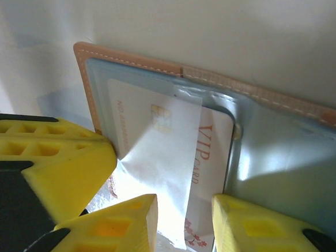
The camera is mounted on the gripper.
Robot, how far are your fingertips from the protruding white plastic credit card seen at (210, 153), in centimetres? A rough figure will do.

3 cm

